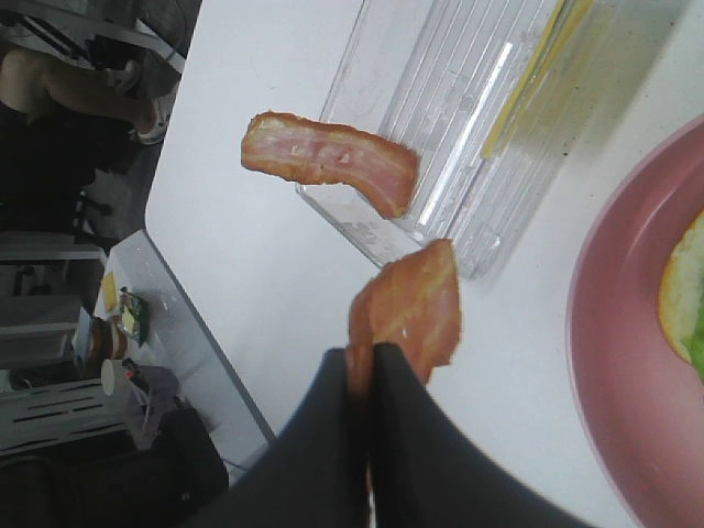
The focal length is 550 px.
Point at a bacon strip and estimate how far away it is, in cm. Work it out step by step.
Pixel: (292, 147)
Edges: (247, 128), (413, 188)
Apparent size = sqrt((413 - 247)^2 + (188 - 128)^2) = 177 px
True size: about 11.2 cm
Distance from the camera = focal length * true size / apparent size = 550 * 11.2 / 177 = 34.8 cm
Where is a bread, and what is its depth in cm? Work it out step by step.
Pixel: (683, 277)
Edges: (672, 345), (693, 221)
Apparent size = sqrt((693 - 672)^2 + (345 - 221)^2) = 126 px
True size: about 5.1 cm
Distance from the camera = focal length * true size / apparent size = 550 * 5.1 / 126 = 22.3 cm
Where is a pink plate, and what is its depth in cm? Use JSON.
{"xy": [639, 395], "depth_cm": 24.7}
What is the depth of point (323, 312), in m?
0.423
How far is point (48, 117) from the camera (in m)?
1.722
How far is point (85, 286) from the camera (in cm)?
267.2
